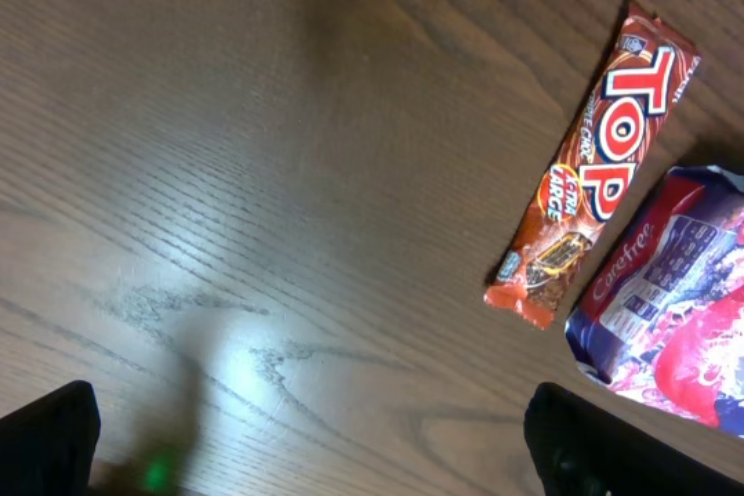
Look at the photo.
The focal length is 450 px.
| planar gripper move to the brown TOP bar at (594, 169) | right 15.9 cm and up 0.2 cm |
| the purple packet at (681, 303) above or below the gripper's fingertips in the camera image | above |
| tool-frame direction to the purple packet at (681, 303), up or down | down |
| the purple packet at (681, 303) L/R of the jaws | right |
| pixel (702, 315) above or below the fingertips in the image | above |
